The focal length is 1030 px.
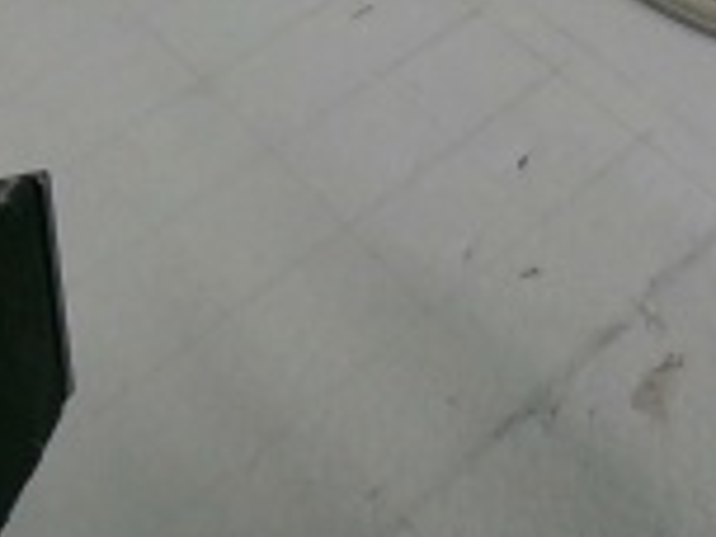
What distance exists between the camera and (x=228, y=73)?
0.578 feet

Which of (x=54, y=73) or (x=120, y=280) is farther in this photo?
(x=54, y=73)

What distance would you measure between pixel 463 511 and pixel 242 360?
3.8cm

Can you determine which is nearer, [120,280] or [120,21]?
[120,280]

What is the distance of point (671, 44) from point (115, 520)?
119mm

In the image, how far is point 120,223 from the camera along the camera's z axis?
162mm

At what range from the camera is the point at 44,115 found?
0.173 meters

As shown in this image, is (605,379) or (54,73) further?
(54,73)

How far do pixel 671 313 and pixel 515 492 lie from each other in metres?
0.036

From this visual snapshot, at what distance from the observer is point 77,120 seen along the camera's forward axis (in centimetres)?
17.2

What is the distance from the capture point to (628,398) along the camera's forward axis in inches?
5.71

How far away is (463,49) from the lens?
177 mm

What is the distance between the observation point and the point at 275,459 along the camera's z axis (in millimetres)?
143

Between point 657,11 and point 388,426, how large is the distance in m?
0.091

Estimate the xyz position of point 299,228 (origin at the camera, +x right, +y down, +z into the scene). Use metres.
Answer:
(-0.009, -0.006, 0.161)

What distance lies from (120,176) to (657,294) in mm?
86

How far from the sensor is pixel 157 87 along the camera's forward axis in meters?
0.175

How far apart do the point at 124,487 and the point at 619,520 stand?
0.216 ft

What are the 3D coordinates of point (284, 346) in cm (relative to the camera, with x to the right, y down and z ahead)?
(-1.0, 1.1, 15.1)

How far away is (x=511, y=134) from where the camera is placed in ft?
0.551

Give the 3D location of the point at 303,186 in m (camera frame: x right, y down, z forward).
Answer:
(-0.009, -0.013, 0.164)
